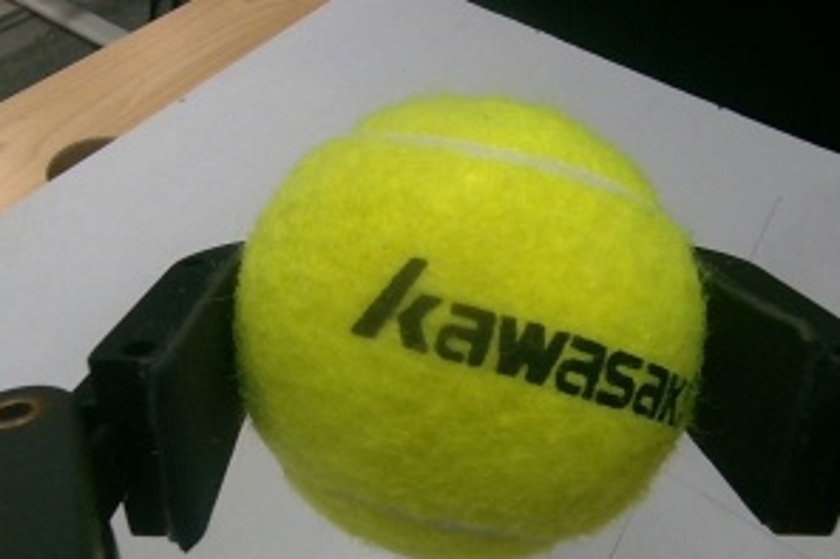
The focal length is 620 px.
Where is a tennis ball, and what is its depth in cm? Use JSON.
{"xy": [469, 324], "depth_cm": 7.5}
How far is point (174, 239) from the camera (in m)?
0.281
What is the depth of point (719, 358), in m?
0.094
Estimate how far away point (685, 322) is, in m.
0.085
